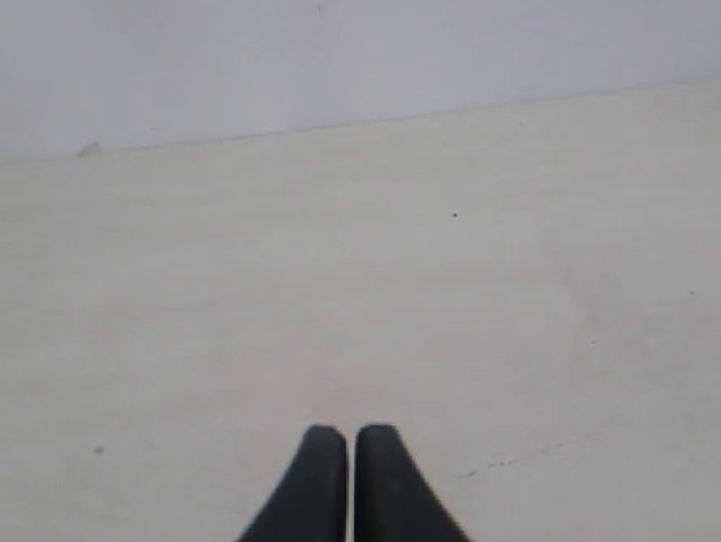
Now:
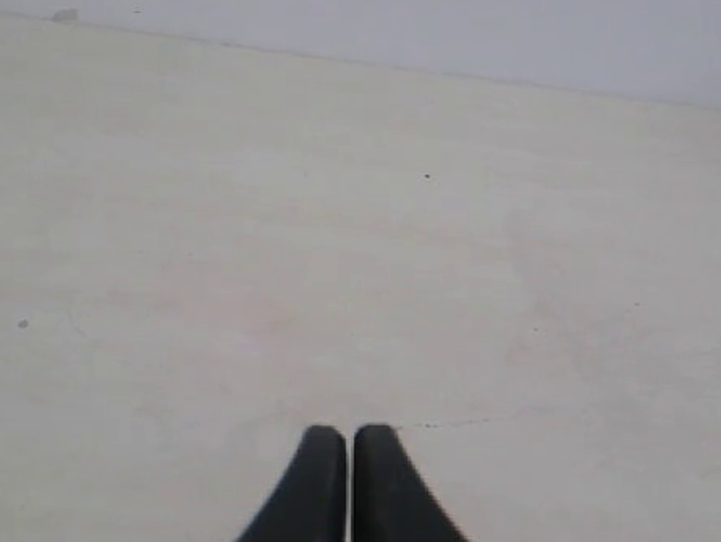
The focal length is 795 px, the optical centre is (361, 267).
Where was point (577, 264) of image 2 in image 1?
[619, 266]
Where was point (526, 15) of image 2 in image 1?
[515, 36]
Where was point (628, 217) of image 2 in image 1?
[662, 207]
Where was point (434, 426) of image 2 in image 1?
[504, 463]
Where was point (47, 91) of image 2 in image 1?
[84, 223]
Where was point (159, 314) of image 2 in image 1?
[219, 411]
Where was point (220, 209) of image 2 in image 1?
[260, 295]
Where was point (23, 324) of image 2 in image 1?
[95, 450]
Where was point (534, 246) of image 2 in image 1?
[571, 259]
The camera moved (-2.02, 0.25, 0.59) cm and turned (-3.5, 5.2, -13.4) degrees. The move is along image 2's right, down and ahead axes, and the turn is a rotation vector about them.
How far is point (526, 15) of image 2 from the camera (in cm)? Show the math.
Match in image 1: (515, 36)
Lens distortion: small
With the camera's turn undone = (515, 36) rotated by (3.5, -5.2, 13.4) degrees = (499, 21)
Parallax in x = 499 - 526 = -27 px
Pixels from centre = 499 - 361 = 138 px
Depth = (focal length * move right - pixels from centre * move ahead) / parallax = (795 * (-2.02) - 138 * 0.59) / (-27) = (-1605.9 - 81.42) / (-27) = -1687.32 / (-27) = 62.5 cm
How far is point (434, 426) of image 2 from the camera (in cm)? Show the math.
Match in image 1: (504, 463)
Lens distortion: small
With the camera's turn undone = (504, 463) rotated by (3.5, -5.2, 13.4) degrees = (387, 430)
Parallax in x = 387 - 434 = -47 px
Pixels from centre = 387 - 361 = 26 px
Depth = (focal length * move right - pixels from centre * move ahead) / parallax = (795 * (-2.02) - 26 * 0.59) / (-47) = (-1605.9 - 15.34) / (-47) = -1621.24 / (-47) = 34.5 cm
